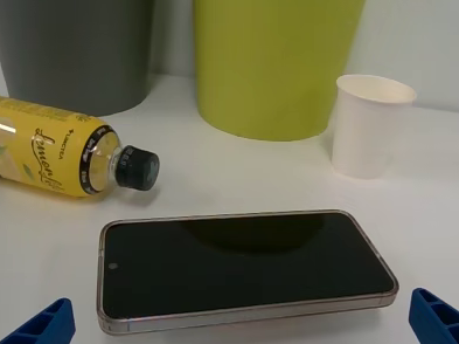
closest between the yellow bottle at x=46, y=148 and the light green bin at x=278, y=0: yellow bottle
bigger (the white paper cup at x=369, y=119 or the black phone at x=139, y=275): black phone
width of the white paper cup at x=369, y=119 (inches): 2.3
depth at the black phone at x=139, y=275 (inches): 9.5
